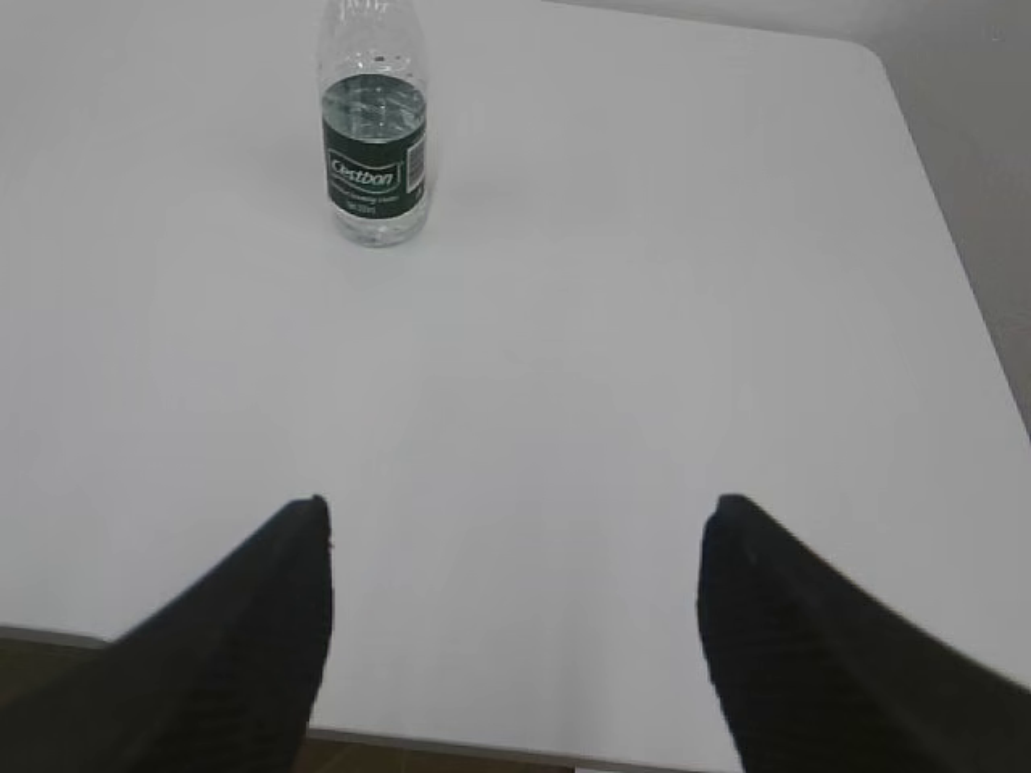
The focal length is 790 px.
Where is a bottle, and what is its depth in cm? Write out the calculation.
Position in the image: (374, 81)
Edges: (324, 123), (426, 123)
Span in the image = 426 − 324 = 102 px
Actual span ≈ 5.3 cm
Depth = focal length × actual span ÷ span in the image = 790 × 5.3 ÷ 102 = 41.0 cm
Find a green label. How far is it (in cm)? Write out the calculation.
Position in the image: (377, 177)
Edges: (327, 169), (424, 169)
Span in the image = 424 − 327 = 97 px
Actual span ≈ 5.3 cm
Depth = focal length × actual span ÷ span in the image = 790 × 5.3 ÷ 97 = 43.2 cm
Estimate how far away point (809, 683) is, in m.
0.082
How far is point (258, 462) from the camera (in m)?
0.378
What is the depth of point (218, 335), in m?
0.421
